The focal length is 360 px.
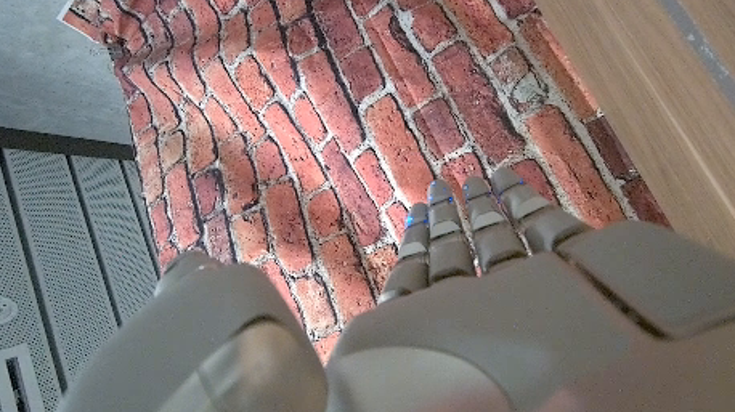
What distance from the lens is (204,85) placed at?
788 mm

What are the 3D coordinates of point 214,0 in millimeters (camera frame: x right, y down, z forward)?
(-360, -449, 859)

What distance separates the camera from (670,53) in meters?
0.288

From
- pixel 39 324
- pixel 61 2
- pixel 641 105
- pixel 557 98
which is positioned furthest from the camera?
pixel 39 324

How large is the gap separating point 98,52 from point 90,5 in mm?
258

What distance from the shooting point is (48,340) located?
1177 millimetres

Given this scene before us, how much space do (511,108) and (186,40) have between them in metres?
0.765

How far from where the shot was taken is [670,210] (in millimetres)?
441

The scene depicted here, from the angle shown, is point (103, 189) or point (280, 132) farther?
point (103, 189)

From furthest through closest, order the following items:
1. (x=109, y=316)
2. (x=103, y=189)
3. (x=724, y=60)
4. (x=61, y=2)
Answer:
(x=103, y=189) → (x=109, y=316) → (x=61, y=2) → (x=724, y=60)

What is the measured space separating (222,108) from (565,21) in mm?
666

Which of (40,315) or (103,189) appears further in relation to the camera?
(103,189)

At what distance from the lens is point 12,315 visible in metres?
1.139

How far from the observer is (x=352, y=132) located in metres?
0.603

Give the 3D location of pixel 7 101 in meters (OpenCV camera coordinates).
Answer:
(-1.172, -0.316, 1.240)

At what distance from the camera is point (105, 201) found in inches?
58.60

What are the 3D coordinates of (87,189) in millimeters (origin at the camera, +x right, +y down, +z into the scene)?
(-1075, -60, 1454)

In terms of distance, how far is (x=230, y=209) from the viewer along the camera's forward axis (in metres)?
0.714

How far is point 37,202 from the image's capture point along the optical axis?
131.0 centimetres

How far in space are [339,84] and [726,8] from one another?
0.500m

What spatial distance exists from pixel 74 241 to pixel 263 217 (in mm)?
1072

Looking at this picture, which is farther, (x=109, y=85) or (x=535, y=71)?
(x=109, y=85)

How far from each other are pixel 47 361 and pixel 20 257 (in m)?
0.316
